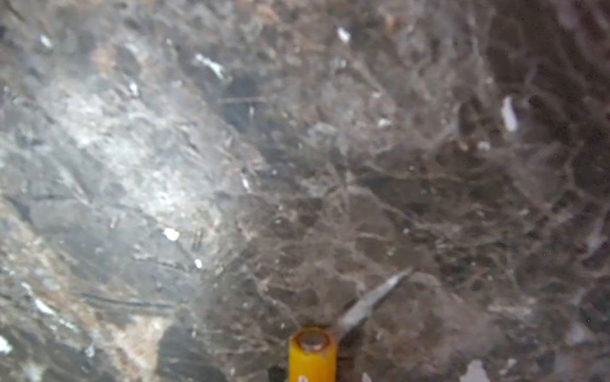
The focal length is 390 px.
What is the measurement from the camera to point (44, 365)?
9.6cm

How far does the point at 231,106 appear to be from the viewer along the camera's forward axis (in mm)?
80

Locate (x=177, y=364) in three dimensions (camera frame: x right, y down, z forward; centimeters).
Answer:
(-3.1, 4.0, 9.4)

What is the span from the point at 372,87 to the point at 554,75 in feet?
0.112

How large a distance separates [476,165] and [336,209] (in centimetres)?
2.9

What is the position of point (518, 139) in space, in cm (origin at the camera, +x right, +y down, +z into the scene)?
(4.2, -0.9, 7.9)

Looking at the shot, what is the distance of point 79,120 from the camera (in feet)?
0.268

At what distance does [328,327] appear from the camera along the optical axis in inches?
3.54

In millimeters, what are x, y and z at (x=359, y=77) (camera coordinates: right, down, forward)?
(11, -20, 77)

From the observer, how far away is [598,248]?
83mm

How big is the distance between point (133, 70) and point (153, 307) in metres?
0.049

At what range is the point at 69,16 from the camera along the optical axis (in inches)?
3.05

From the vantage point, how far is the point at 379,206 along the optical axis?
0.083 metres

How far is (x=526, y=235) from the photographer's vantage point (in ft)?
0.272

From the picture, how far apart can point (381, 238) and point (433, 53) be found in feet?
0.117

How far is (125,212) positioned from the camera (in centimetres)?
8.6

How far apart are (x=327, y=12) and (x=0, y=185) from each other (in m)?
0.077
